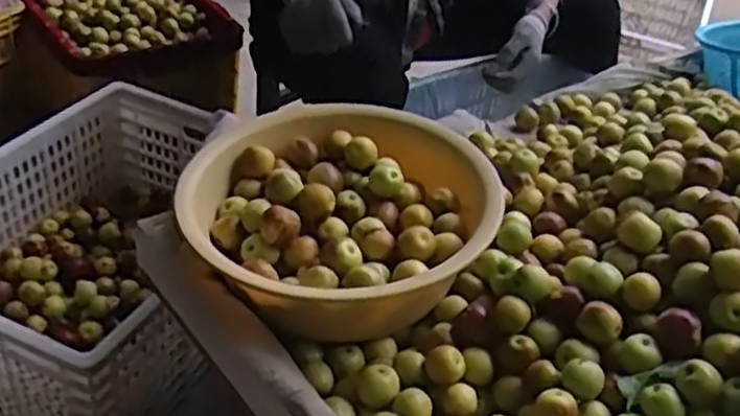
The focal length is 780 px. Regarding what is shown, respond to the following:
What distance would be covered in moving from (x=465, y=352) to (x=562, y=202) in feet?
0.792

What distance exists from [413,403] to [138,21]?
127.1cm

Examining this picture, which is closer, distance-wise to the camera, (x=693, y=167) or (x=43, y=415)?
(x=693, y=167)

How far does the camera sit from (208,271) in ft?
2.302

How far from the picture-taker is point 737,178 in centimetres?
79.8

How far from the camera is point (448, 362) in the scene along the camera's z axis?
667 millimetres

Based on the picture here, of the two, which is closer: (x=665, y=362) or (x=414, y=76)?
(x=665, y=362)

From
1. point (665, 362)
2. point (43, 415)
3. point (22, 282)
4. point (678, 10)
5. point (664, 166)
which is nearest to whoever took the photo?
point (665, 362)

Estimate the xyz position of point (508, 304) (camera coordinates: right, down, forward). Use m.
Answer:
(0.123, 0.086, 0.690)

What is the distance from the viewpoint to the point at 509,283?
70.5cm

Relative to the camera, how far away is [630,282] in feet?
2.257

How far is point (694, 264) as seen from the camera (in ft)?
2.196

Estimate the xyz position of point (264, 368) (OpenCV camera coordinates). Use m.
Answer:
(-0.085, 0.130, 0.631)

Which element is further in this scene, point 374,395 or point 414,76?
point 414,76

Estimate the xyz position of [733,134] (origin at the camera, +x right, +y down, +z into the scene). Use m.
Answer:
(0.416, -0.084, 0.893)

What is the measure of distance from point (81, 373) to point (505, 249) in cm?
50.0

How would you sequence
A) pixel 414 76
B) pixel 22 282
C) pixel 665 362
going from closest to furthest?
pixel 665 362 → pixel 22 282 → pixel 414 76

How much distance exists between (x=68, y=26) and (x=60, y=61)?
165 millimetres

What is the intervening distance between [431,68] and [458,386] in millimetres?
936

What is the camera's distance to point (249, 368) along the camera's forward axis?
2.077 ft

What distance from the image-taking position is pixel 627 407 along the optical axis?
616 millimetres

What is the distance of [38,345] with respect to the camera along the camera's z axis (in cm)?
88.9

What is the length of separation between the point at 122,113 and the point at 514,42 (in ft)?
2.219
